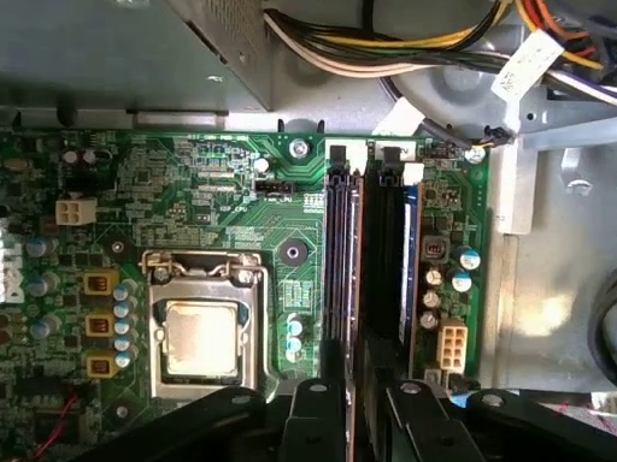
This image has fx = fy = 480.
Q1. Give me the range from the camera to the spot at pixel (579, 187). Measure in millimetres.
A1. 212 mm

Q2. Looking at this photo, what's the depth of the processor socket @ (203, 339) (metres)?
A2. 0.203 m

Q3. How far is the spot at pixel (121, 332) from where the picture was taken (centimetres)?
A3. 20.1 cm

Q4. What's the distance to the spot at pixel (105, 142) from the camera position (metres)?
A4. 0.199 m

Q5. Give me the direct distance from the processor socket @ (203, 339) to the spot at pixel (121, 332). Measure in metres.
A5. 0.034 m

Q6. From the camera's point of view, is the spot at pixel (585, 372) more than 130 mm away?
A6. Yes

